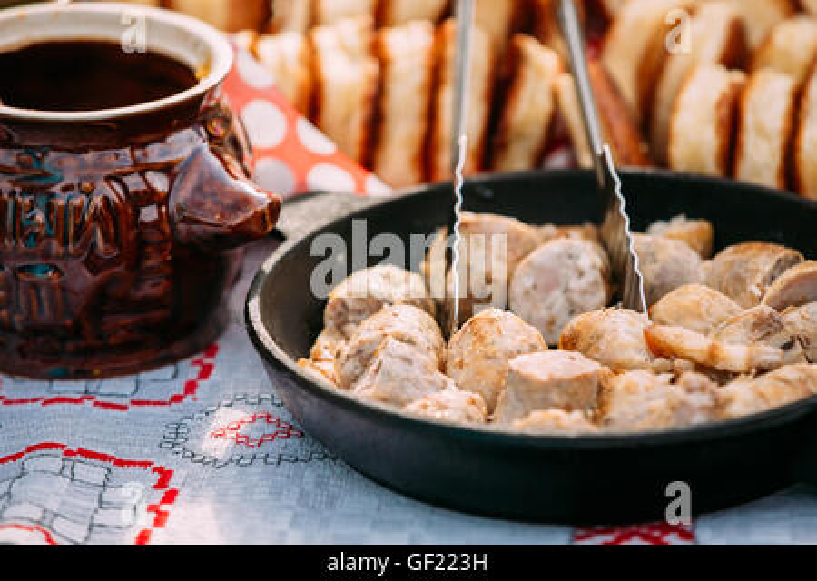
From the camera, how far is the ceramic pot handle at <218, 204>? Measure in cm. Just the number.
65.6
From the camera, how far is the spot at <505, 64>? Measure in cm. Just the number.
87.2
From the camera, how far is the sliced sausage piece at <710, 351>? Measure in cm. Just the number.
59.8
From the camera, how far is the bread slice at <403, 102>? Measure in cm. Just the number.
84.2
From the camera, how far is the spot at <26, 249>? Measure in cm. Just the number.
65.1
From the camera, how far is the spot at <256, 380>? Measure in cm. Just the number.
69.4
